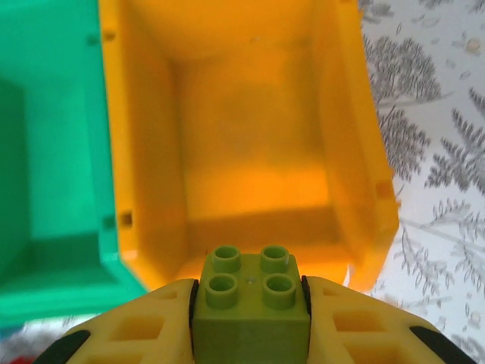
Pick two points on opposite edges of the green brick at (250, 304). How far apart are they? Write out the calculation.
Physical size ≈ 2.9 cm
Edge pixels: (195, 304), (305, 304)
Size in the image = 305 − 195 = 110 px
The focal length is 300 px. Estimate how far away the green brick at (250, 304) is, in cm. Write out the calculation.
Depth = focal length × physical size ÷ size in the image = 300 × 2.9 ÷ 110 = 7.9 cm
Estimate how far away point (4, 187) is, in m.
0.203
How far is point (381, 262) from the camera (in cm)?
13.6
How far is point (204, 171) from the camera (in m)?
0.208
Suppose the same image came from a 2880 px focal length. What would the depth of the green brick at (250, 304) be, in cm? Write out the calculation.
Depth = focal length × physical size ÷ size in the image = 2880 × 2.9 ÷ 110 = 75.9 cm
